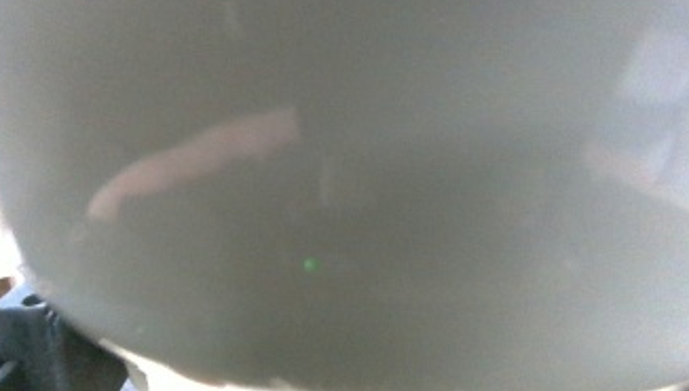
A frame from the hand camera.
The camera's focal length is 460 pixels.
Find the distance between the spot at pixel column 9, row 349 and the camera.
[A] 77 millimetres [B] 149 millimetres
[A]
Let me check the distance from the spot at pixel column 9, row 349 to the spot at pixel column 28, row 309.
10 millimetres
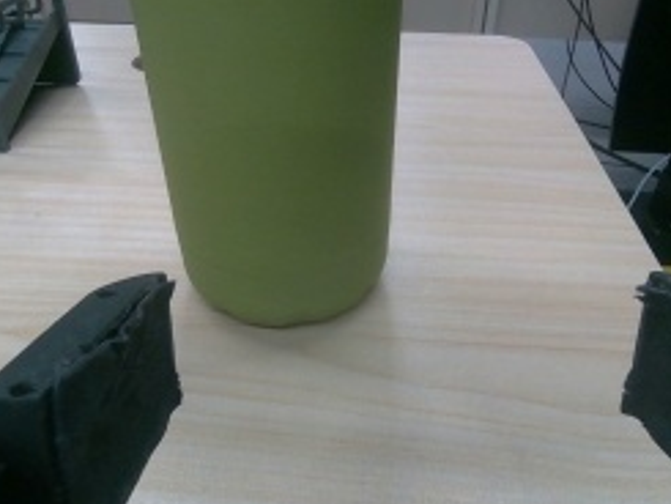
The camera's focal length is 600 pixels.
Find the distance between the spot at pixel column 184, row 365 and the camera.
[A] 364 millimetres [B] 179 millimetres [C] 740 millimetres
[B]
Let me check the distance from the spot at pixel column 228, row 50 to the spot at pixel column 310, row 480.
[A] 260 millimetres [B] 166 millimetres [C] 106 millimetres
[C]
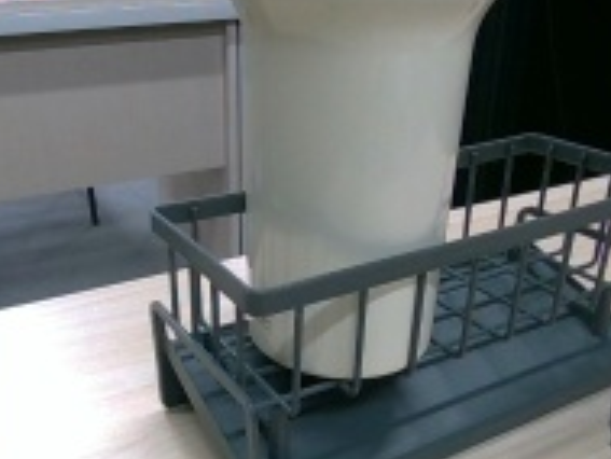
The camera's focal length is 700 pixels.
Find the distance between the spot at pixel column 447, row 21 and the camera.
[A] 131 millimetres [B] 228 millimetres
[B]
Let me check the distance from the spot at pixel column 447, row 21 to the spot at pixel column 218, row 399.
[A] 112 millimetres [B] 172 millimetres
[B]
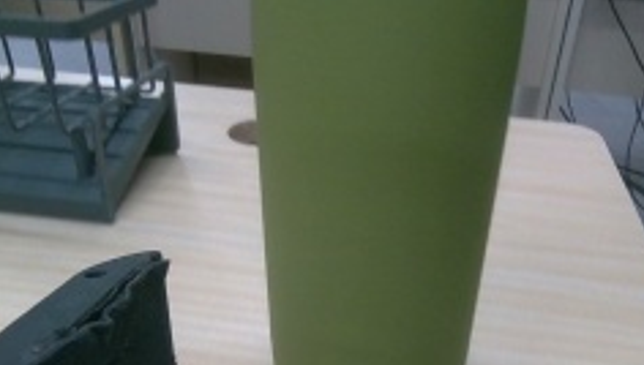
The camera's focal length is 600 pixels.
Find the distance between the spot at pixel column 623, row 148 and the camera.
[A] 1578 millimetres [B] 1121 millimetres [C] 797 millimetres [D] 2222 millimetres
[A]
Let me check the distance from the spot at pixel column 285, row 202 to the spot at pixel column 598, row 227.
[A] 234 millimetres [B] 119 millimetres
[A]
